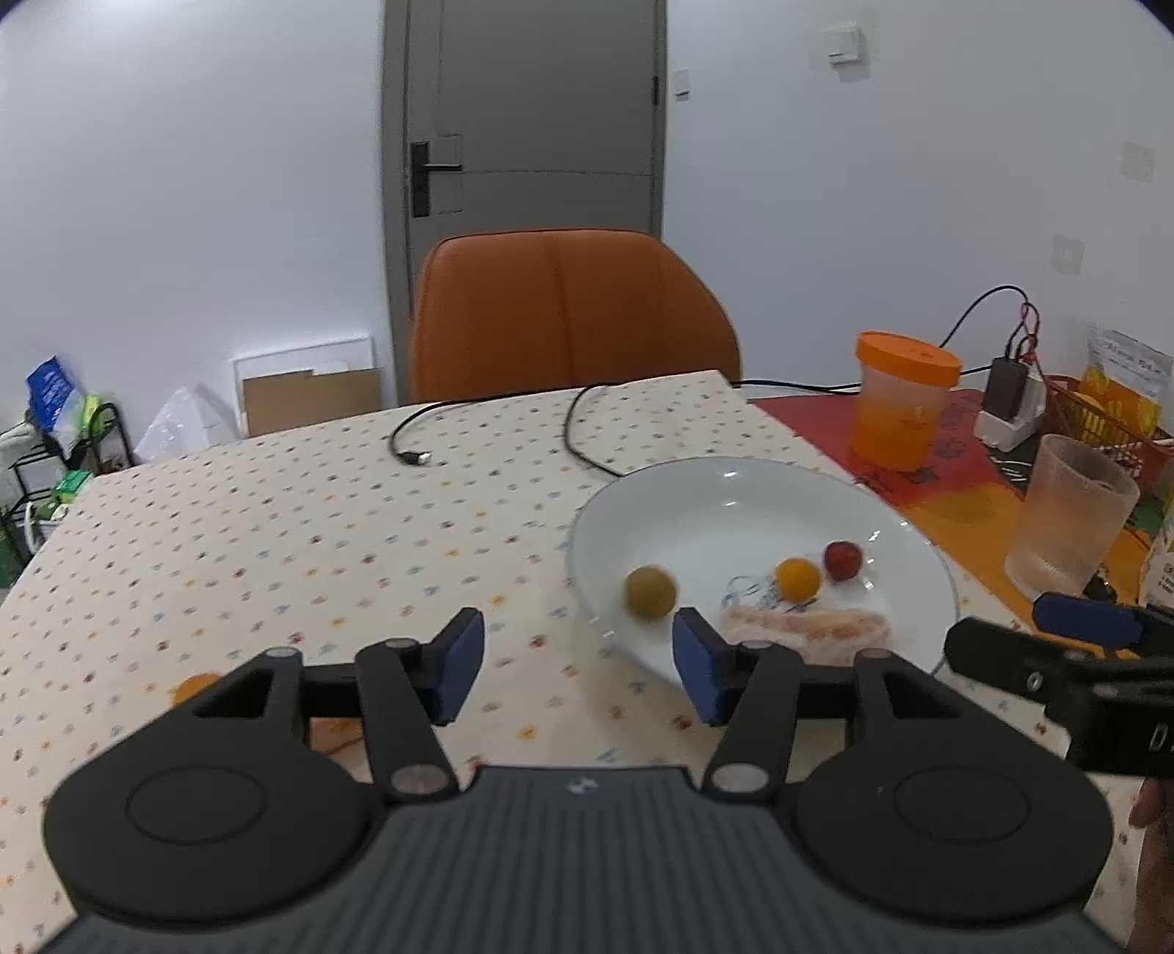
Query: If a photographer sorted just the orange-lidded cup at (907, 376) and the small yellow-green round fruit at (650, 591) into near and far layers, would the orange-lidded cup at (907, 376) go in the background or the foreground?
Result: the background
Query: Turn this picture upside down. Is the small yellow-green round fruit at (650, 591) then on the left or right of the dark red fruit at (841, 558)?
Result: right
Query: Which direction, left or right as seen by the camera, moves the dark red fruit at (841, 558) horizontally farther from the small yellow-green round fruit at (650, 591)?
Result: right
